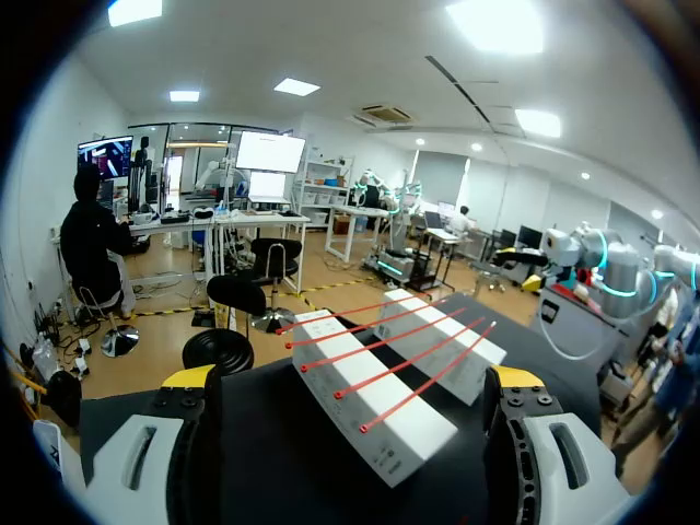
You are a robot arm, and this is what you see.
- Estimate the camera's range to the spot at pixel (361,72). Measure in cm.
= 210.9
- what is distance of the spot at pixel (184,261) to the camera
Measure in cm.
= 237.8
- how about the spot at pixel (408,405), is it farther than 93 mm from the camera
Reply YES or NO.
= YES.
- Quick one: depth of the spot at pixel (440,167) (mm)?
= 5454
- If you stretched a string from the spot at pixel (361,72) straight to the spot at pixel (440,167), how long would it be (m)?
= 4.005
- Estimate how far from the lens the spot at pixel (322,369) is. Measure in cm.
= 29.4
